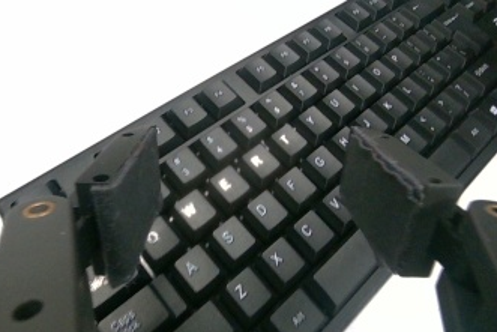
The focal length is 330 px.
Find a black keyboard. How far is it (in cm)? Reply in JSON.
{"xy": [262, 274], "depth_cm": 12.9}
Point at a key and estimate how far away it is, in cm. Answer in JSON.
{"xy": [296, 320], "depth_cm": 12.1}
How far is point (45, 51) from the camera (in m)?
0.191
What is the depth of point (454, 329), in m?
0.066
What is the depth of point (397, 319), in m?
0.143
